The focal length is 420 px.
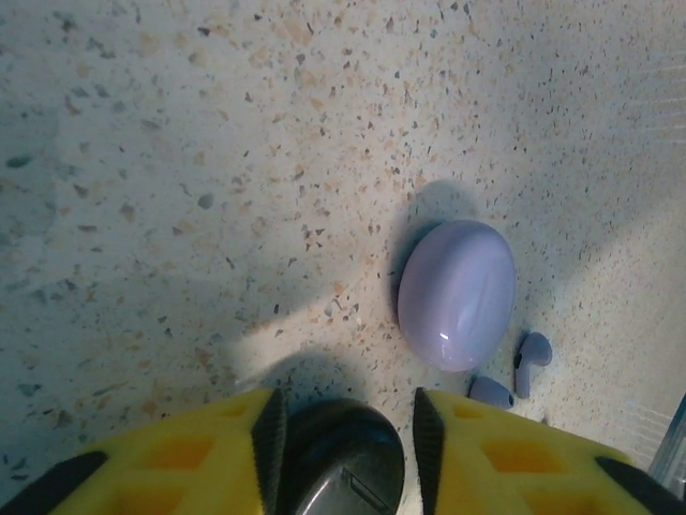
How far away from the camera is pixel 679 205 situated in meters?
0.378

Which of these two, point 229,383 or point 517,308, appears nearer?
point 229,383

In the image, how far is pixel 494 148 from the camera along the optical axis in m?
0.159

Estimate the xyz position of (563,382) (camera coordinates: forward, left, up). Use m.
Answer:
(0.245, -0.130, -0.074)

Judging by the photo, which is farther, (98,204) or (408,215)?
(408,215)

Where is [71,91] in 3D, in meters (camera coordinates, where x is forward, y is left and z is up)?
(0.069, 0.046, 0.028)

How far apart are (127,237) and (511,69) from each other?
14.9 centimetres

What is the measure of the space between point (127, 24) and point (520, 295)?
0.583 ft

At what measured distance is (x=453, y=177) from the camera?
14.4 centimetres

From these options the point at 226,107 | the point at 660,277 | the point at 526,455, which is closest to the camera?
the point at 526,455

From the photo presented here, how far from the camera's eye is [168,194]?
0.270 feet

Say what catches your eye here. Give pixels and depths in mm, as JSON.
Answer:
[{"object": "black case", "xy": [337, 460], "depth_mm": 96}, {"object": "lilac earbud", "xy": [535, 348], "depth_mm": 192}, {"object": "lilac case", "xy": [456, 292], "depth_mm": 121}]

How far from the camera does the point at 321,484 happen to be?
3.68 inches

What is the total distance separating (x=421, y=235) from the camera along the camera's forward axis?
5.39 inches

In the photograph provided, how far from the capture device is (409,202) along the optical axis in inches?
5.15

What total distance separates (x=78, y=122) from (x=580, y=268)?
24.7 cm

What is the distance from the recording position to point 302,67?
3.87 inches

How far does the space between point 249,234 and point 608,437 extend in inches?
14.25
